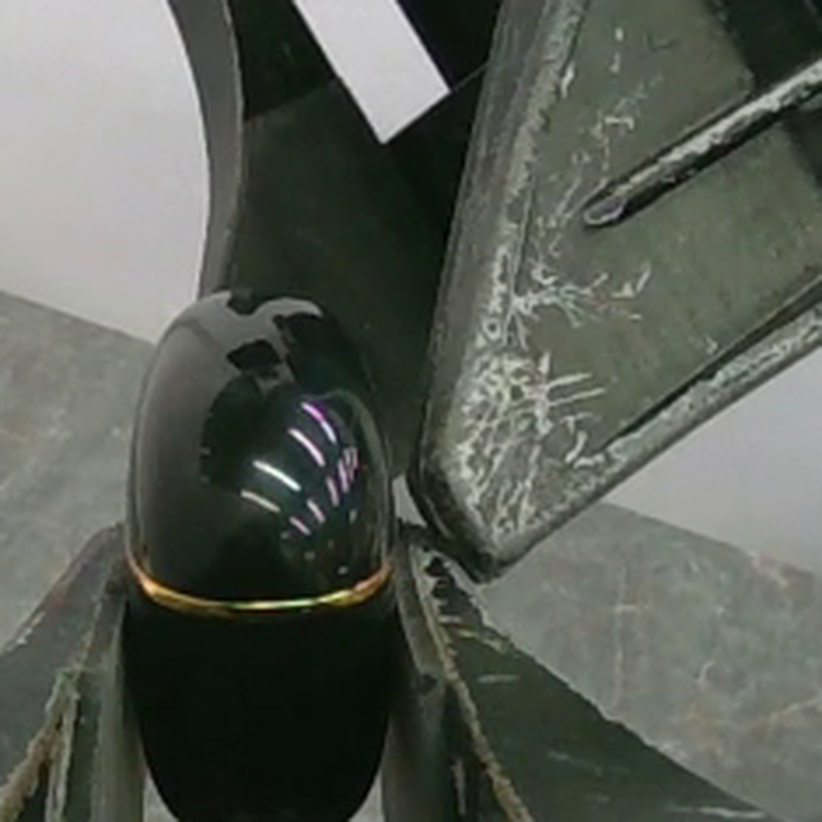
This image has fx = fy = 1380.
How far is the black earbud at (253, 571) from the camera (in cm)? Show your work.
Physical size ≈ 2.2 cm
Edge pixels: (131, 571), (390, 571)
Size in pixels = 390 − 131 = 259 px
Depth = focal length × physical size ÷ size in pixels = 1380 × 2.2 ÷ 259 = 11.7 cm
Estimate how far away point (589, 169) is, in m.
0.141
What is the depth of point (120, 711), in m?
0.107
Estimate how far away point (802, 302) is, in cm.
14.6
